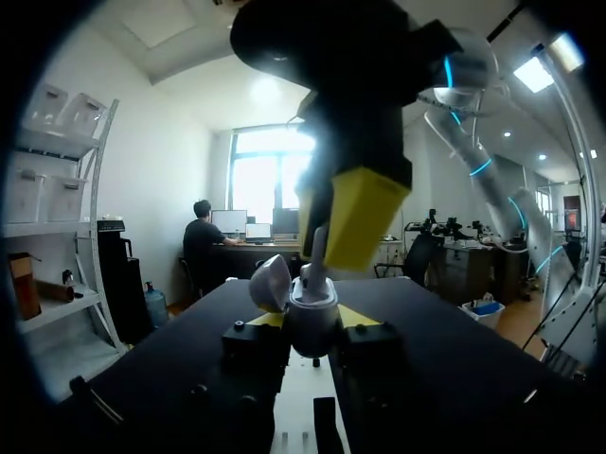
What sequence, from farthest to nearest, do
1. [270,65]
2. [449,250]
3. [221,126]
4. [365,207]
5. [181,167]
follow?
[221,126] > [181,167] > [449,250] > [270,65] > [365,207]

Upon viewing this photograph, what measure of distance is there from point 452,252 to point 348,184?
1.94m

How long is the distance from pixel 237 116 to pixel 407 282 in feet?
9.97

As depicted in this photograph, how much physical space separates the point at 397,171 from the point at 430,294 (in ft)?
1.86

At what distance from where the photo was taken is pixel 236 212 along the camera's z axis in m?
2.51

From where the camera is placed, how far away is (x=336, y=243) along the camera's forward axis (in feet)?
0.22

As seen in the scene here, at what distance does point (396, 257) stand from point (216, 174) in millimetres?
2961

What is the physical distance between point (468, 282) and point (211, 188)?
3.58 meters

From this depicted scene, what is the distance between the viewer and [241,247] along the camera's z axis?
6.859 feet

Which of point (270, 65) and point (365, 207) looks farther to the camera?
point (270, 65)

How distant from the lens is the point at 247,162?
2.94 meters

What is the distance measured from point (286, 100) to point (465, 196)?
2.93 m

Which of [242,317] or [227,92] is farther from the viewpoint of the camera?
[227,92]

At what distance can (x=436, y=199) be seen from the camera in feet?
8.06

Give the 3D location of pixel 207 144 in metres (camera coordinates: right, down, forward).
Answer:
(-1.679, -1.406, 2.675)

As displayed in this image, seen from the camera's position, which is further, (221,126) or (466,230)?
(221,126)

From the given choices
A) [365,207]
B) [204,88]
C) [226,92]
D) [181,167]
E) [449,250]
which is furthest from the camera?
[181,167]

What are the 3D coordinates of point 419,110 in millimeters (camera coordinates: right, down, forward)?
(1589, -1789, 2220)

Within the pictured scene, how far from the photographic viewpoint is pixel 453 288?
1437 millimetres

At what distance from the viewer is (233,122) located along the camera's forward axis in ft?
8.62

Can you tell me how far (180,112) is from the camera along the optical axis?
184.7cm

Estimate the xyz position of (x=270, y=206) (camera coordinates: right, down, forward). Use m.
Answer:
(-0.627, -0.372, 2.939)

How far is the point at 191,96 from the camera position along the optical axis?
173.7cm
